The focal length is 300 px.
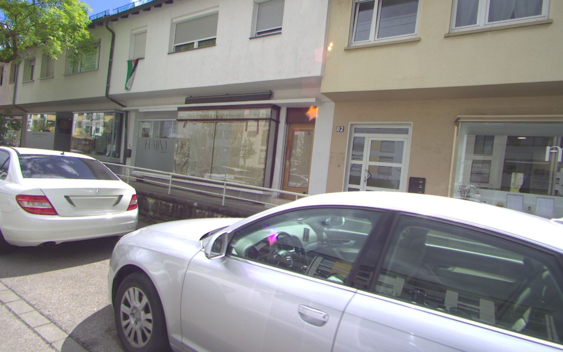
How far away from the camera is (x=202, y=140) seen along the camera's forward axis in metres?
10.7

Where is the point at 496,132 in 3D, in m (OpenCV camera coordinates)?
(4.40, -0.85, 6.25)

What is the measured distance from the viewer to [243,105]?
9.69 meters

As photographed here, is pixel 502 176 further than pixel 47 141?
No

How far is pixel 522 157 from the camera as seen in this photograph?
39.5ft

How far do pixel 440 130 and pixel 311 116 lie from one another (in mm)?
3468

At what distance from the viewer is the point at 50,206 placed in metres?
3.83

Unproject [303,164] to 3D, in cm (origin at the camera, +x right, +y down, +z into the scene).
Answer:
(66, -34, 934)

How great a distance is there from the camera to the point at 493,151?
441 inches

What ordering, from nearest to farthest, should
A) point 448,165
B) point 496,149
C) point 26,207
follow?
point 26,207, point 448,165, point 496,149

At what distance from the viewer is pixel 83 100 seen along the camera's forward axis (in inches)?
566

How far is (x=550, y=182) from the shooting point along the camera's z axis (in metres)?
11.0

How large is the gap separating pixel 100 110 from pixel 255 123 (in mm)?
9001

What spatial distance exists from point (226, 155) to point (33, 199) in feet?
21.2

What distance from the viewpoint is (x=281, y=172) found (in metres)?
9.49

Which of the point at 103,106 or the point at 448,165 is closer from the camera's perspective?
the point at 448,165

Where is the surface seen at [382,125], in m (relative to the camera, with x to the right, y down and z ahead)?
(2.66, -1.27, 8.06)

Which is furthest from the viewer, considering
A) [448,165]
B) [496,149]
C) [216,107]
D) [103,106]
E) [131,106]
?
[103,106]

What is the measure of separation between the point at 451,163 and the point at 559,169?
723cm

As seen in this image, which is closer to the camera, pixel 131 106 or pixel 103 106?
pixel 131 106

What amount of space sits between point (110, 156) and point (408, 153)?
12.3 metres

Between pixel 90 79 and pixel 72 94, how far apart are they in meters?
1.65

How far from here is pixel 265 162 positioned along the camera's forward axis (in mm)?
9257
